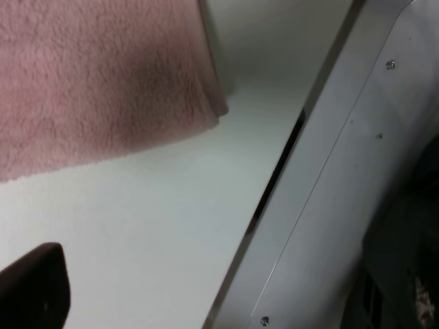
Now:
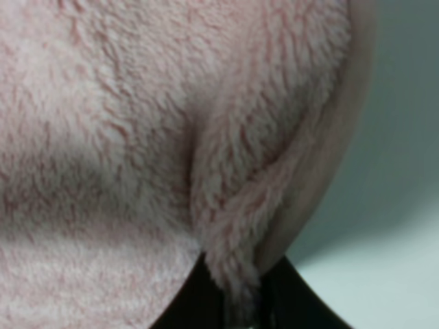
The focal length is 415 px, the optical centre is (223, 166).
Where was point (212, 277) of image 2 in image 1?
on the gripper
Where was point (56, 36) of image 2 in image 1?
out of view
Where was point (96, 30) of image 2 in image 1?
out of view
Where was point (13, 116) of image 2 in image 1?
out of view
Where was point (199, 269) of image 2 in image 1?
on the gripper
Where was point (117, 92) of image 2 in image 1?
out of view
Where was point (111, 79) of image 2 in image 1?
out of view
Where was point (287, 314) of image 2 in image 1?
on the gripper
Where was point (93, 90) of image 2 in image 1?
out of view
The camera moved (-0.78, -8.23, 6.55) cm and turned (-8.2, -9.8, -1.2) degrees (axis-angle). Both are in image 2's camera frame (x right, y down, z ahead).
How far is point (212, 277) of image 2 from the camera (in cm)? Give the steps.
Match in image 1: it moves with the camera, so can't triangulate
Depth by eye ≈ 9.7 cm
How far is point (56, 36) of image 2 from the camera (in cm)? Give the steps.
Match in image 1: out of view, so can't triangulate
Depth by eye ≈ 10.0 cm
